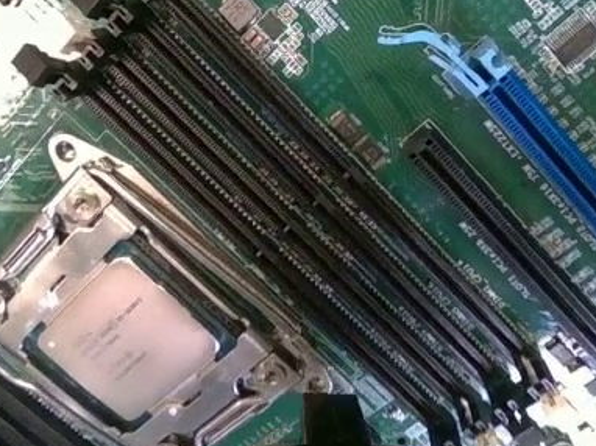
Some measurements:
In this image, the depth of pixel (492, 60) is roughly 13 centimeters.
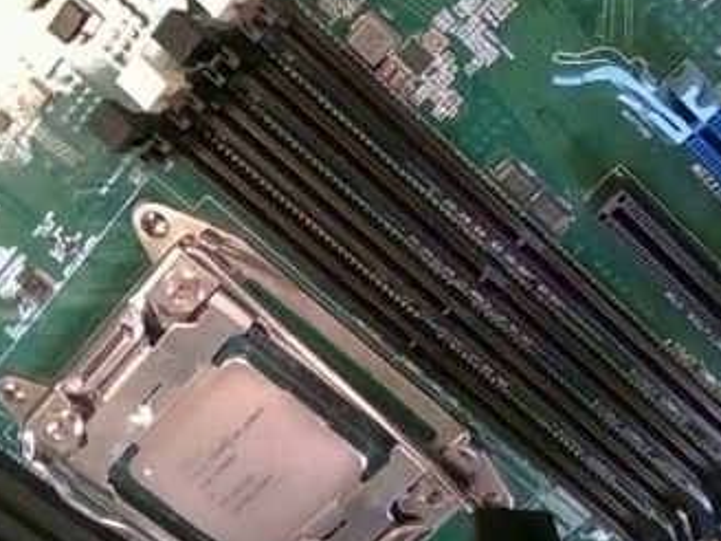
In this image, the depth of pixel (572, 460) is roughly 18 centimeters.
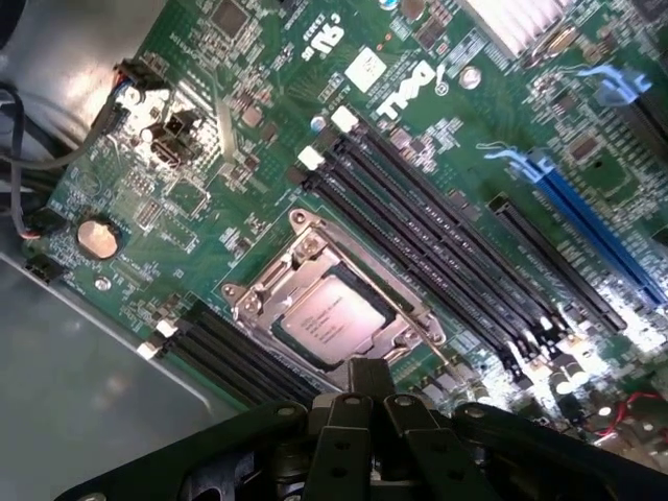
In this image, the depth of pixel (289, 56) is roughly 16 centimeters.
